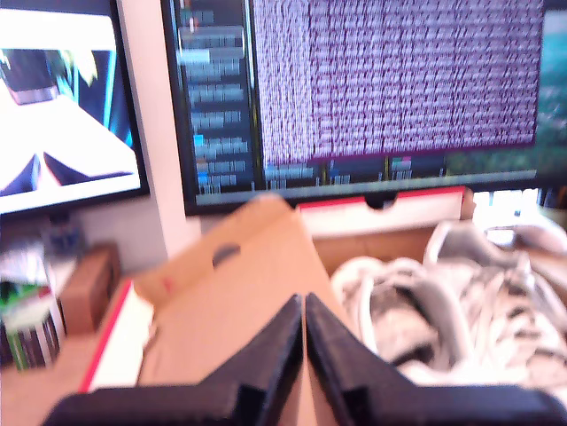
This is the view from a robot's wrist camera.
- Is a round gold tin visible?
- no
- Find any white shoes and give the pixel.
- (443, 302)
